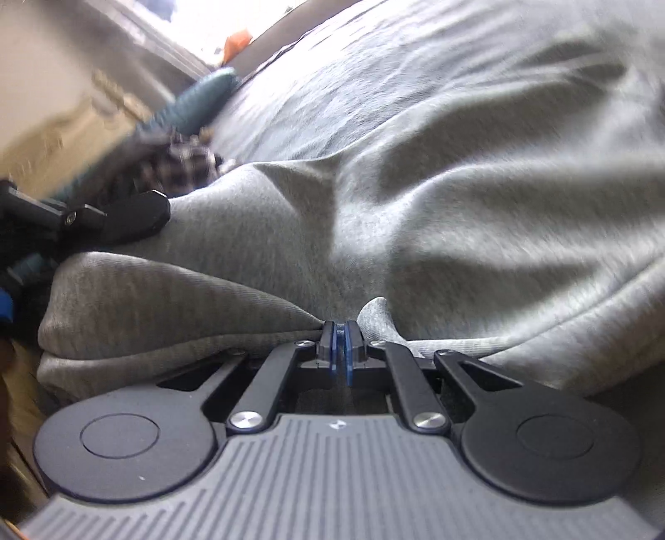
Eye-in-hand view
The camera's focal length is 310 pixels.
Operator: Which one is more distant from the lens: point (x=222, y=143) or point (x=473, y=207)? Tell me briefly.
Robot: Point (x=222, y=143).
Operator: How far do you reckon point (x=222, y=143) is from point (x=473, y=207)? Tell me briefly.
Robot: About 71.8 cm.
Operator: Depth of point (x=231, y=350) from the viewer? Answer in a sentence.
Robot: The camera is 9.3 cm from point (x=231, y=350).
Operator: what depth is point (x=459, y=438) at
Answer in a sentence.
Robot: Its depth is about 5.3 cm.
Operator: Estimate how far from the lens point (x=235, y=343) is. Answer in a sentence.
Robot: Its depth is about 9.7 cm.
Operator: From this vantage point, how far off is point (x=471, y=82)? Answer in a sentence.
Robot: It's roughly 23.6 cm from the lens.
